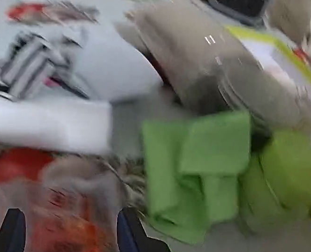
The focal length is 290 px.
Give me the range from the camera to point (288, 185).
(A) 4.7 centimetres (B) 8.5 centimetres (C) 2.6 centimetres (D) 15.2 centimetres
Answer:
(D)
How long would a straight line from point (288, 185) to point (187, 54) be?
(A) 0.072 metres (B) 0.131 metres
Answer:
(B)
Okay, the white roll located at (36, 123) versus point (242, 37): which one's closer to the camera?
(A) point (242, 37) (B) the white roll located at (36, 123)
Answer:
(B)
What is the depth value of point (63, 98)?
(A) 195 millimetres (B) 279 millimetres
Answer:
(A)
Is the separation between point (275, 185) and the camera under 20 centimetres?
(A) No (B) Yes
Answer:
(B)
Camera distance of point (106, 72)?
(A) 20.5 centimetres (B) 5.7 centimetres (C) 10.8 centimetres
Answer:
(A)
